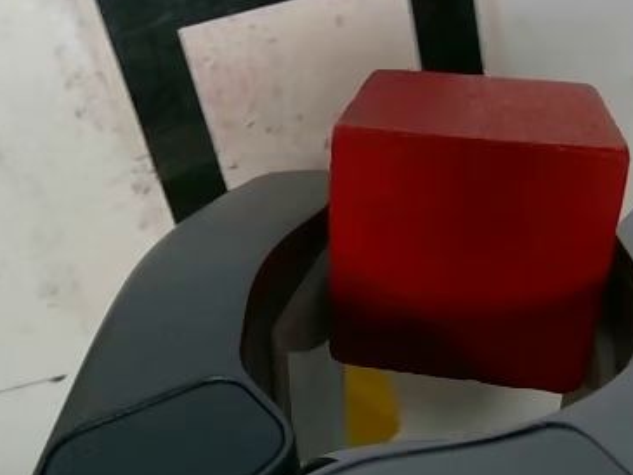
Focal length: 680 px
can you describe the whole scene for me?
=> a red cube is held up close between the dark grey fingers of a gripper. behind it is a scuffed whitish surface with thick black lines on it. a bit of something yellow shows below the cube.
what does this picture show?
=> a close-up of a grey gripper holding a red cube above a pale surface with black lines.
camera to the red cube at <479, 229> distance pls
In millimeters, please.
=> 95
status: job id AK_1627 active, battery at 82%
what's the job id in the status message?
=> AK_1627
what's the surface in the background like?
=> scuffed whitish surface with black lines
